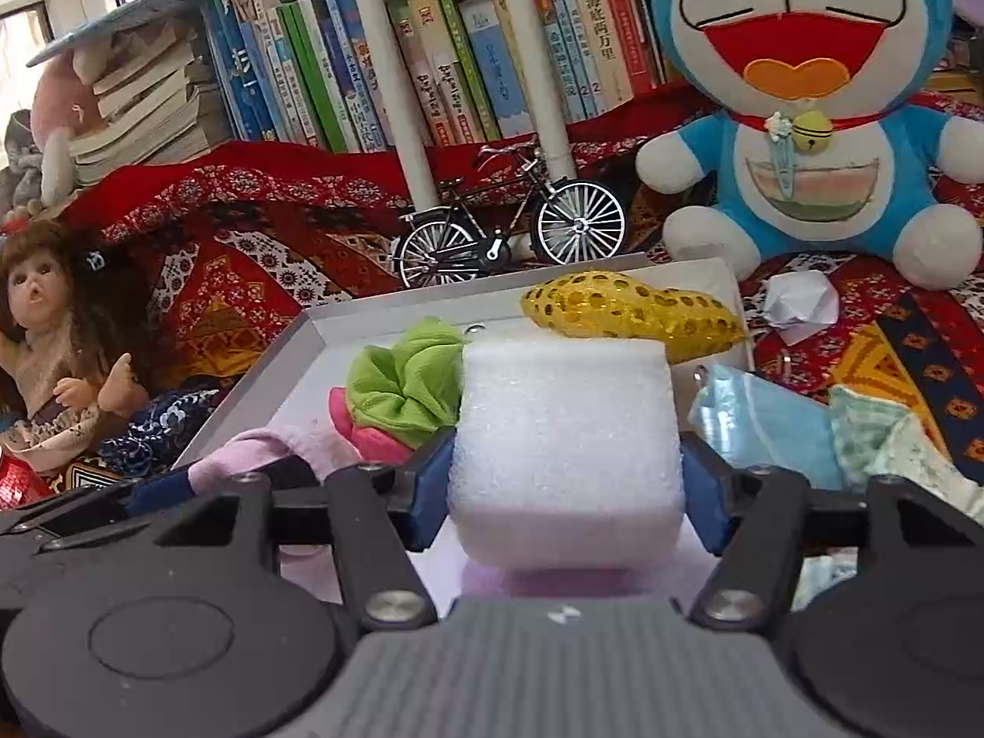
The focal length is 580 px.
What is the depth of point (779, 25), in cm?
25.1
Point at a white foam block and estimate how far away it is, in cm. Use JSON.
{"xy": [565, 463], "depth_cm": 12.1}
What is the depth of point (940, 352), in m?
0.245
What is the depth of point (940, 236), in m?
0.266
